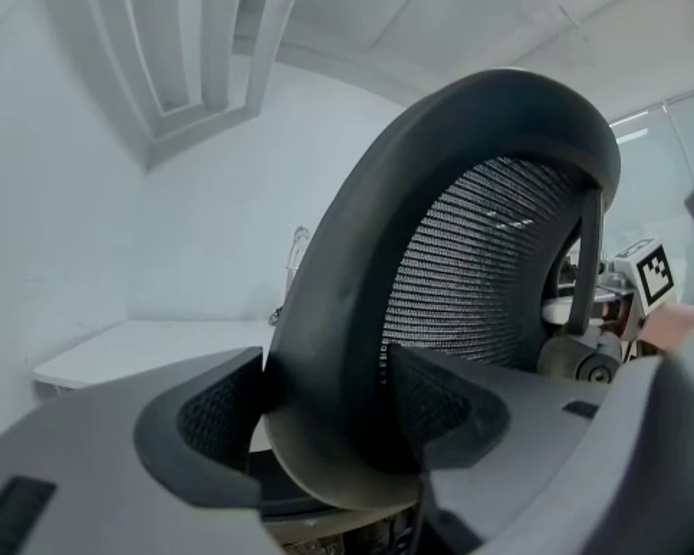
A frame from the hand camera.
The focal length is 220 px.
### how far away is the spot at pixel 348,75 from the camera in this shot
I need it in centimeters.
133.6 centimeters

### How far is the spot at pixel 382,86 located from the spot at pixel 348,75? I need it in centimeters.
37.1 centimeters

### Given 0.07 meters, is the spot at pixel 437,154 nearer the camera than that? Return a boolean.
false

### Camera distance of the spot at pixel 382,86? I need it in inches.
59.8 inches

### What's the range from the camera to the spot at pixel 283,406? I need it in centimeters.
10.5 centimeters

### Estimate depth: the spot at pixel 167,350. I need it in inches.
20.6 inches

